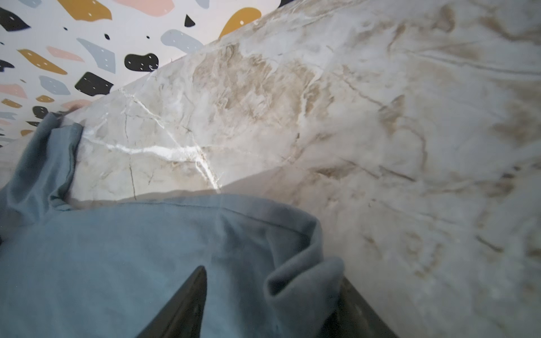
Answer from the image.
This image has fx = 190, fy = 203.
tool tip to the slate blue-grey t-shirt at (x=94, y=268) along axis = 5.3cm
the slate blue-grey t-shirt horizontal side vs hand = left
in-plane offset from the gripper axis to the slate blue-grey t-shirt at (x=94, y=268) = left: 15.1cm, then down: 6.4cm
